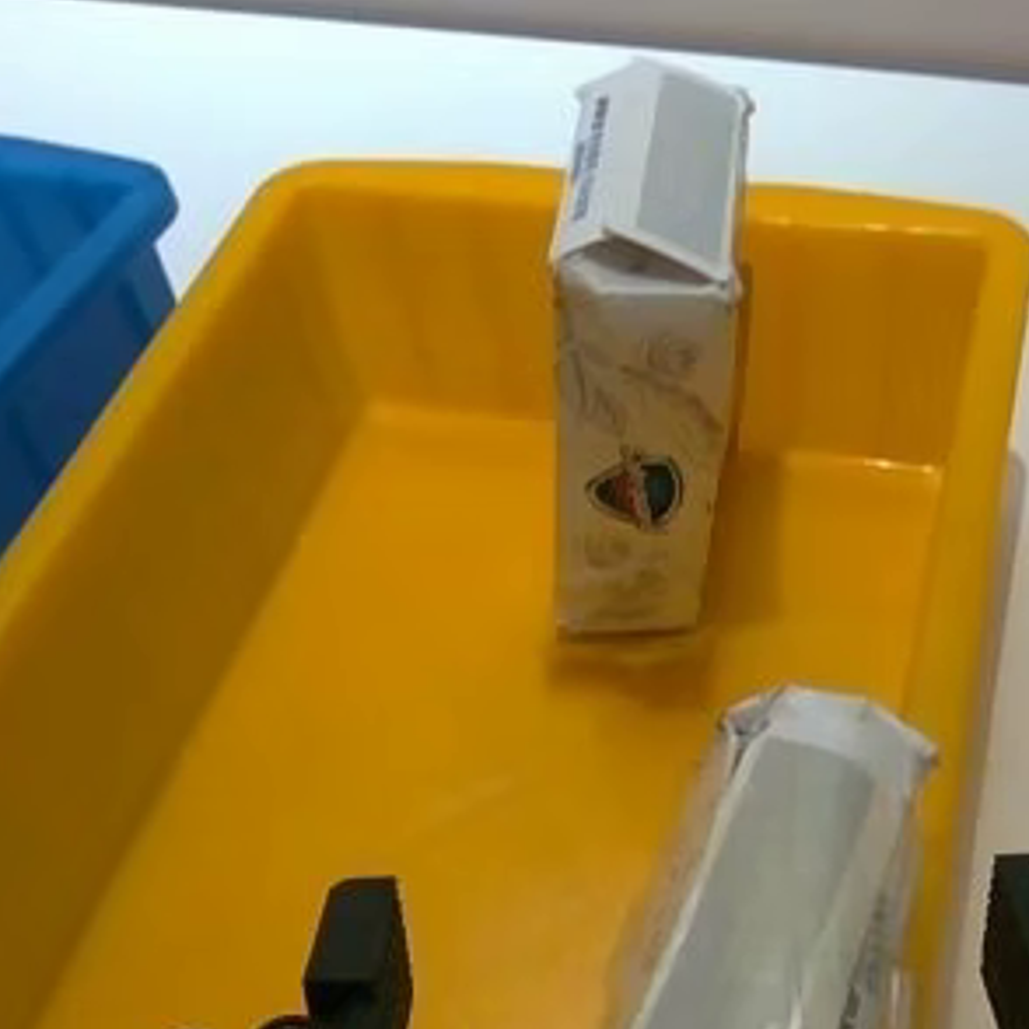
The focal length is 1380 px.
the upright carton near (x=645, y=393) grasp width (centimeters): 3.3
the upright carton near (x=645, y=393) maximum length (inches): 4.6
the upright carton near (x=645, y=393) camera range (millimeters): 253
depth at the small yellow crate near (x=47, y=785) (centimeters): 26.3
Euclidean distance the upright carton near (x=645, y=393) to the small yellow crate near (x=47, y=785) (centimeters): 13.6
